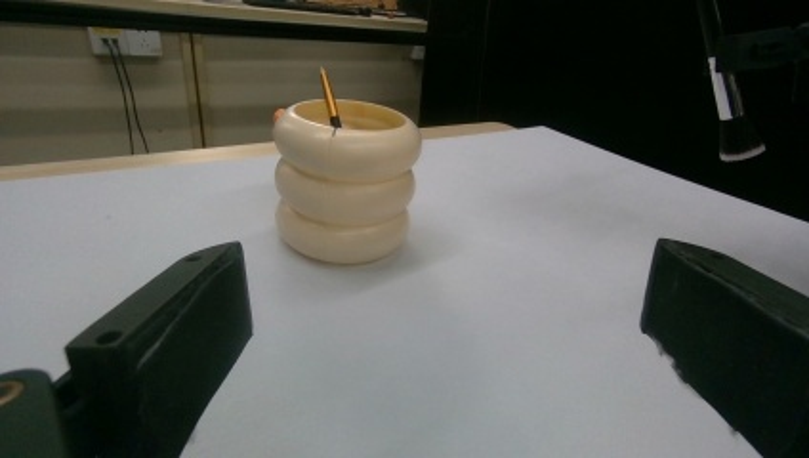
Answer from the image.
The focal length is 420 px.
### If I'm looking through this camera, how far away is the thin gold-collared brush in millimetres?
309 millimeters

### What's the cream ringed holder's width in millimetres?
95 millimeters

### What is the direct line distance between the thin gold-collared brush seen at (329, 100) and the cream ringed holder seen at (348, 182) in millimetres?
82 millimeters

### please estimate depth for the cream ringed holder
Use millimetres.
266 millimeters

